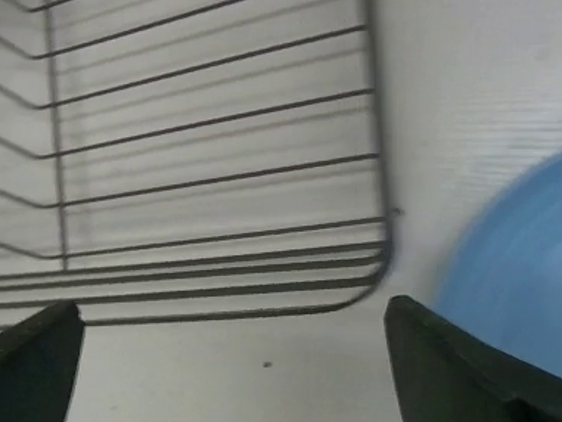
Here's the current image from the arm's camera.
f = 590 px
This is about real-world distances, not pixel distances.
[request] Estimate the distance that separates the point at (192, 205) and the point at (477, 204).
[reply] 0.152 metres
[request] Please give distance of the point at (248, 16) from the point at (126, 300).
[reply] 0.178 metres
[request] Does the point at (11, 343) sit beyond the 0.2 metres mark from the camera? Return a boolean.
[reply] false
